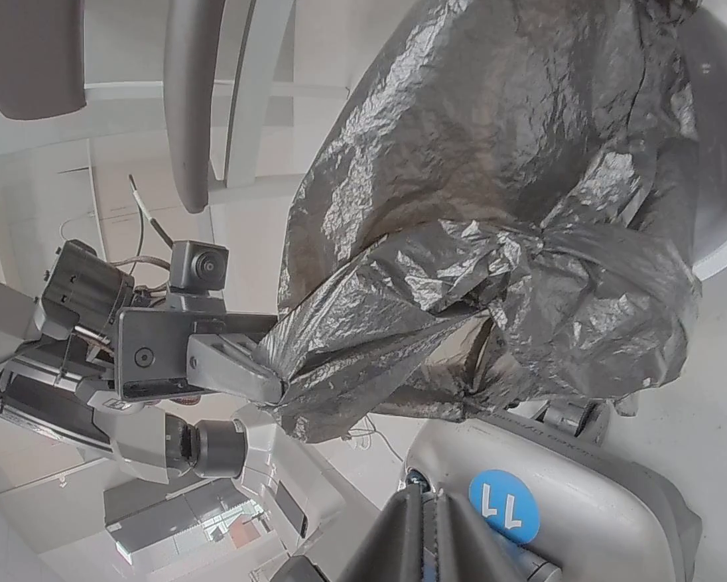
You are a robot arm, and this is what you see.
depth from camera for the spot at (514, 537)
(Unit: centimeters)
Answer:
31.2
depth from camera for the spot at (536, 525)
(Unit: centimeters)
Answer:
29.6
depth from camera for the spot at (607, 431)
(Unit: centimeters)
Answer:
43.1
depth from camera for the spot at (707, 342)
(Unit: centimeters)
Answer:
30.1
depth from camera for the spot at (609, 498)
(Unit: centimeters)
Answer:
25.2
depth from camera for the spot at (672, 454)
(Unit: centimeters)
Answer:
34.5
